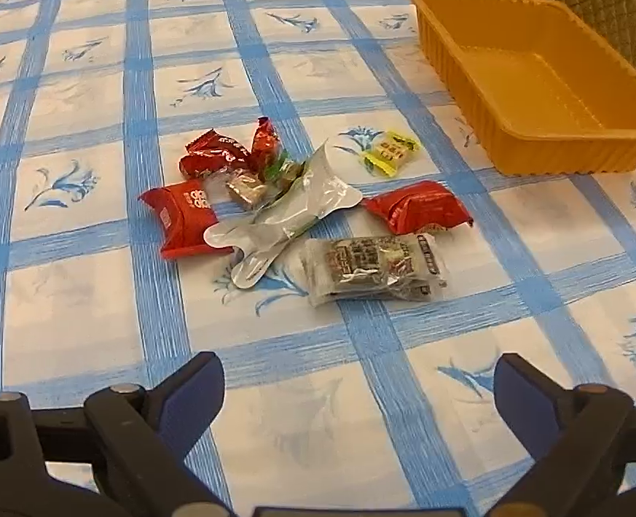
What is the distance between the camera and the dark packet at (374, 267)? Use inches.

12.8

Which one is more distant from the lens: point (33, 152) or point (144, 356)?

point (33, 152)

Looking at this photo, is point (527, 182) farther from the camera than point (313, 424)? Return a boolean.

true

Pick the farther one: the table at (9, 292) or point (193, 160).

point (193, 160)

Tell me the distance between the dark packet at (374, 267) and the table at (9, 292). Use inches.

9.2

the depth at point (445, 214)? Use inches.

14.0

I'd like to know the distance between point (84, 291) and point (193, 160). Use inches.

4.6

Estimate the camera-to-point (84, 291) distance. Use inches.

12.6

